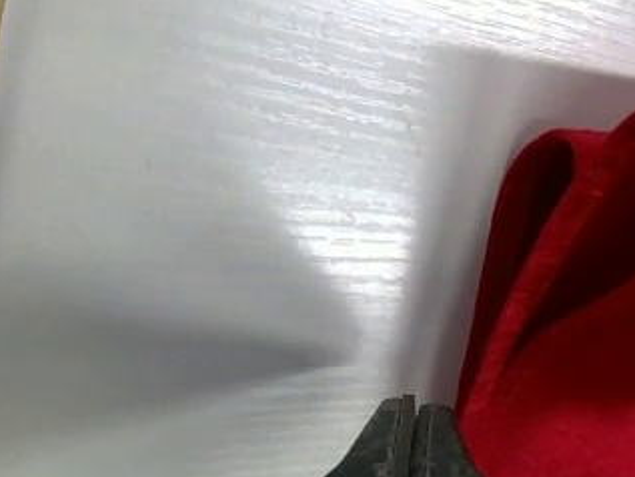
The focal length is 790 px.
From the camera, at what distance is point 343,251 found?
15.2cm

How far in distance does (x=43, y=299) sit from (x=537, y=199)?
0.307 ft

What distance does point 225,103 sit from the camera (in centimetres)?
13.6

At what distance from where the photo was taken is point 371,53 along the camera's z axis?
140mm

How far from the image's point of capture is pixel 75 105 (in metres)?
0.129

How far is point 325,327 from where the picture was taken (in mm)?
157

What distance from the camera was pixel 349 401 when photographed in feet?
0.541

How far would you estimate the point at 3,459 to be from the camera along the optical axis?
0.146 meters

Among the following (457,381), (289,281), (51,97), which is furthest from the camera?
(457,381)

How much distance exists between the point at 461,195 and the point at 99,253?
0.222ft

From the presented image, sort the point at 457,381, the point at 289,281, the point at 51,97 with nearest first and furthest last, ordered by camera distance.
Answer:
the point at 51,97
the point at 289,281
the point at 457,381

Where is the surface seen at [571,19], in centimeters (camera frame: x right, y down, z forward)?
(4.9, -4.2, 15.0)

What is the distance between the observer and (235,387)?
0.155 meters

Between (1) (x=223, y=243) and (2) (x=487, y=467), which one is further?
(2) (x=487, y=467)

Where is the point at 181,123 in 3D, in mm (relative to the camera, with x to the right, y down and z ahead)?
(-21, -18, 135)

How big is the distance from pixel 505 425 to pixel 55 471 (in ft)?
0.314

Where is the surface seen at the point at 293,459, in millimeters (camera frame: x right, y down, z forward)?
(-5, 47, 166)

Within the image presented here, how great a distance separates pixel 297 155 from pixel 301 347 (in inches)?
1.52

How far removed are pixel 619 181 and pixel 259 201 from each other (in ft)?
0.230

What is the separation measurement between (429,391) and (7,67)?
10.1 cm

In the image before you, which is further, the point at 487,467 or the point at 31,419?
the point at 487,467

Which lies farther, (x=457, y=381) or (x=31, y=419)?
(x=457, y=381)

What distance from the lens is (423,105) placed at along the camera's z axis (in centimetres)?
14.7
